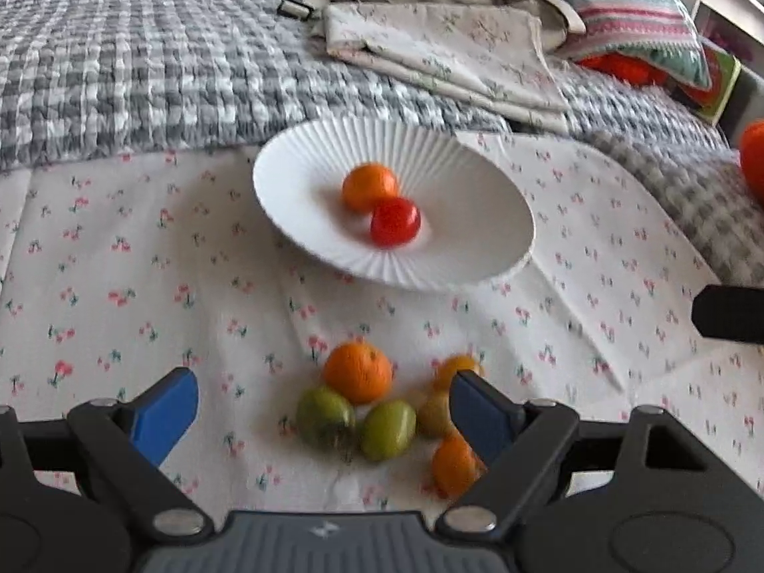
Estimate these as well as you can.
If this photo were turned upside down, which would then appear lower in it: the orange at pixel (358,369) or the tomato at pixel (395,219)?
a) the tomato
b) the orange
a) the tomato
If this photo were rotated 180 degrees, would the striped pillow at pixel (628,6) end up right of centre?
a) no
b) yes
a) no
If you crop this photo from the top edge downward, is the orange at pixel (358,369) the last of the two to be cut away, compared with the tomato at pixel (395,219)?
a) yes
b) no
a) yes
